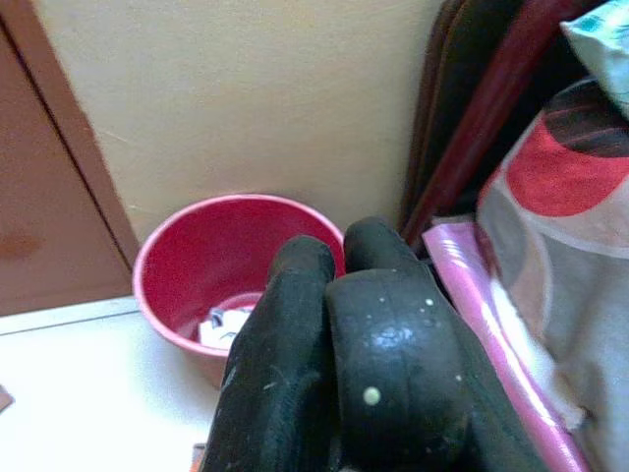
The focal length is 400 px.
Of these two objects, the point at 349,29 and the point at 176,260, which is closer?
the point at 349,29

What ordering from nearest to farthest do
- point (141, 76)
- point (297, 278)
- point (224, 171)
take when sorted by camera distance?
point (297, 278) → point (141, 76) → point (224, 171)

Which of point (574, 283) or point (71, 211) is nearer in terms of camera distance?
point (574, 283)

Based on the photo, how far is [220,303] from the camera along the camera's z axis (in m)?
0.75

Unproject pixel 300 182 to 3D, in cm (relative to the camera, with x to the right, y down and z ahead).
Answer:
(-2.4, -7.5, 62.4)

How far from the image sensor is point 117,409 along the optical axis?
2.207ft

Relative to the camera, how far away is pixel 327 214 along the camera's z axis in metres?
0.70

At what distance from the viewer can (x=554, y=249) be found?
411 millimetres

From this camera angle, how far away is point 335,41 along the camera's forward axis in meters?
0.46

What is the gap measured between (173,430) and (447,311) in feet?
2.35

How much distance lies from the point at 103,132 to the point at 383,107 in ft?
1.19

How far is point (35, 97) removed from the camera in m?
0.44

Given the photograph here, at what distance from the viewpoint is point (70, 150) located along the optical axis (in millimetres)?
499

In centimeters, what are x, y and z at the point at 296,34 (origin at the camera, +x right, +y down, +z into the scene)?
(-2.2, -21.9, 44.6)

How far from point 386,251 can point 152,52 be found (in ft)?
1.45

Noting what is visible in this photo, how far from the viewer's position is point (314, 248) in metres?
0.09

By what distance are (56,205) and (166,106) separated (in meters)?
0.23

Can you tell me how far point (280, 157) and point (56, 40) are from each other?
28.7cm

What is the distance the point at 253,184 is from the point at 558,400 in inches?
18.44

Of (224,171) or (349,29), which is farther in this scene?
(224,171)

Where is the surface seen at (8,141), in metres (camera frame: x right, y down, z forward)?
(-0.365, -0.106, 0.472)

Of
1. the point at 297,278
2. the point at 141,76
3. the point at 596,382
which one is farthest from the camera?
the point at 141,76

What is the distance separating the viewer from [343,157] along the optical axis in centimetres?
60.3
